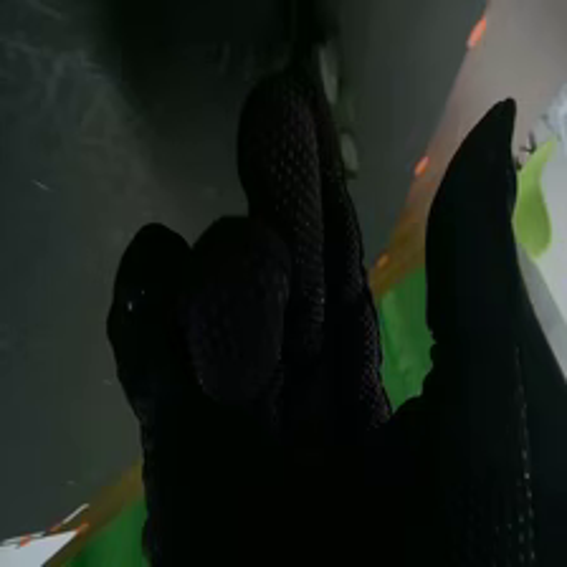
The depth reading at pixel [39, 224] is 4.3 in.
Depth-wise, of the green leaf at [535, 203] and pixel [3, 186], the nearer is pixel [3, 186].
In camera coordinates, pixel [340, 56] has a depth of 5.3 in.
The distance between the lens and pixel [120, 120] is 4.0 in.
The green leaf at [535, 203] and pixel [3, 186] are 127.7 in apart.
